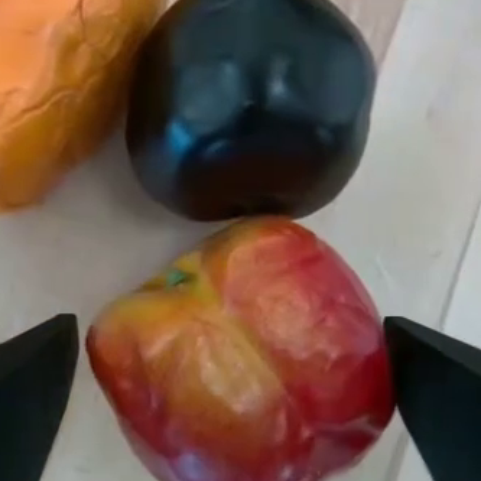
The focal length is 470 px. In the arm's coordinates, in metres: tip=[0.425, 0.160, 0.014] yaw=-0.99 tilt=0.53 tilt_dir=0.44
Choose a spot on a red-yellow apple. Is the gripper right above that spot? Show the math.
Red-yellow apple: pixel (246, 360)
Spot straight below the gripper: (233, 332)
Gap right in the image ≈ -0.001 m
Gap up in the image ≈ -0.005 m
Image right, in the arm's axes = (cos(yaw), sin(yaw)) = (cos(-0.99), sin(-0.99)) = (0.549, -0.836)
Image up, in the arm's axes = (-sin(yaw), cos(yaw)) = (0.836, 0.549)
Move = gap right × image right + gap up × image up = -0.001 × (0.549, -0.836) + (-0.005) × (0.836, 0.549) = (-0.005, -0.002) m
New position = tip + move = (0.425, 0.160) + (-0.005, -0.002) = (0.420, 0.158) m
Length of the move = √((-0.005)² + (-0.002)²) = 0.005 m
Lined up (within 0.02 m)? 0.005 < 0.02, so yes
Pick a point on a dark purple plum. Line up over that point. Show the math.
Dark purple plum: pixel (252, 100)
Spot straight below the gripper: (233, 332)
Gap right in the image ≈ 0.000 m
Gap up in the image ≈ 0.045 m
Image right, in the arm's axes = (cos(yaw), sin(yaw)) = (cos(-0.99), sin(-0.99)) = (0.549, -0.836)
Image up, in the arm's axes = (-sin(yaw), cos(yaw)) = (0.836, 0.549)
Move = gap right × image right + gap up × image up = 0.000 × (0.549, -0.836) + 0.045 × (0.836, 0.549) = (0.038, 0.025) m
New position = tip + move = (0.425, 0.160) + (0.038, 0.025) = (0.463, 0.185) m
Length of the move = √(0.038² + 0.025²) = 0.045 m
Lined up before moving (within 0.02 m)? 0.045 ≥ 0.02, so no
